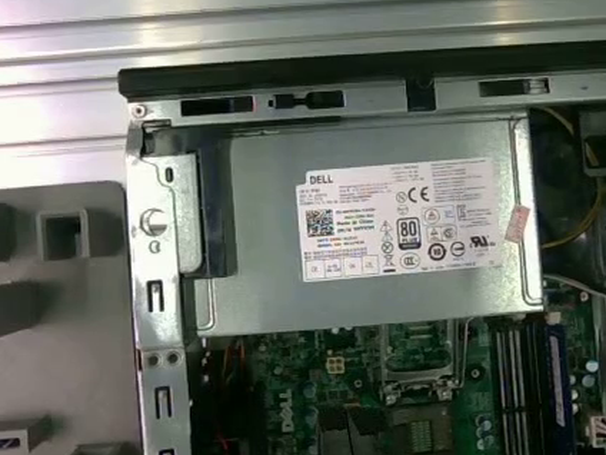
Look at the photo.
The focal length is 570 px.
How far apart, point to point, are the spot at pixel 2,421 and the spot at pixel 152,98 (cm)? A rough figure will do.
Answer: 27 centimeters.
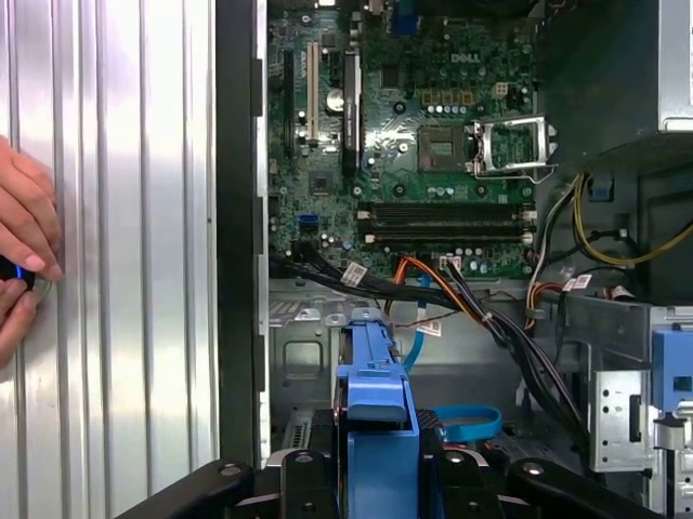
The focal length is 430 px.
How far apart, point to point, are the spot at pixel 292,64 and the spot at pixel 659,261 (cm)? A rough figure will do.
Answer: 37 centimeters.
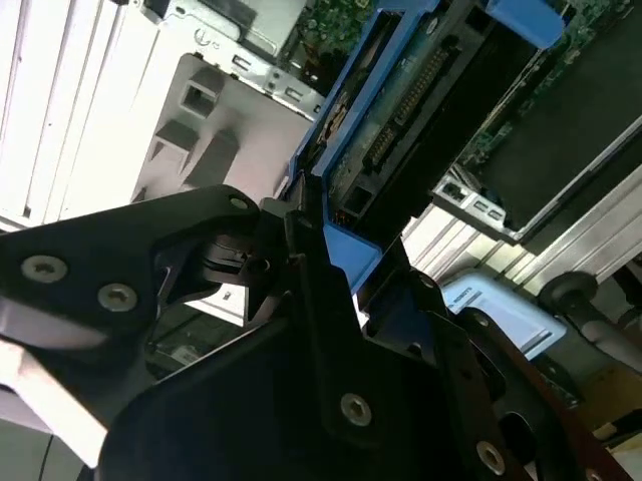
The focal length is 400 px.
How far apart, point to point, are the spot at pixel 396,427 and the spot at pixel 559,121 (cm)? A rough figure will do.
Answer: 38 centimeters.
